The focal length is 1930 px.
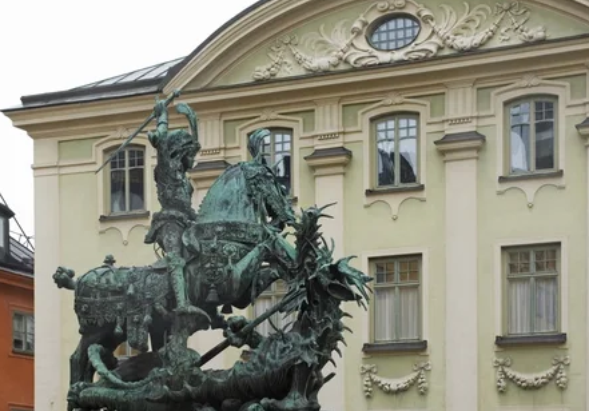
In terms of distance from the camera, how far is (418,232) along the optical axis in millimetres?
38569

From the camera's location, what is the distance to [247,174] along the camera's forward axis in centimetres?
2195

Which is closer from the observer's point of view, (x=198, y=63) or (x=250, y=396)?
(x=250, y=396)

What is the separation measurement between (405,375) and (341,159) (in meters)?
4.68

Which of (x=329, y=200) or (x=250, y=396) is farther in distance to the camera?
(x=329, y=200)

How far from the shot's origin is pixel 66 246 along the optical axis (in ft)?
139

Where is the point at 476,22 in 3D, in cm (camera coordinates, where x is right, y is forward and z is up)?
(361, 3853, 365)

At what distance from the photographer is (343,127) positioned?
39.7 m

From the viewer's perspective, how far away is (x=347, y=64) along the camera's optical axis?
39.6m

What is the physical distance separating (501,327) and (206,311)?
16508 millimetres

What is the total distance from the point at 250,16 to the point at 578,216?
8173mm

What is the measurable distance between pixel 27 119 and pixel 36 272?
344 cm

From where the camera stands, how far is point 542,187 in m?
37.6

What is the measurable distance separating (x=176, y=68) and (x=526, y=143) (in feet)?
26.1

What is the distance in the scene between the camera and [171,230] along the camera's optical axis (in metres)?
21.8

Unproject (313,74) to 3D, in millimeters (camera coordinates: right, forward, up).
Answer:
(384, 39754, 2705)

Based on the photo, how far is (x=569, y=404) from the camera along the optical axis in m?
36.4

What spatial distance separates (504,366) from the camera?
122 feet

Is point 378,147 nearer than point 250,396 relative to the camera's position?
No

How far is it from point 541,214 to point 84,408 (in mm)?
17507

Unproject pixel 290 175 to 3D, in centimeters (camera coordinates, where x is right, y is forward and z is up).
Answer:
(-8, 4023, 63)
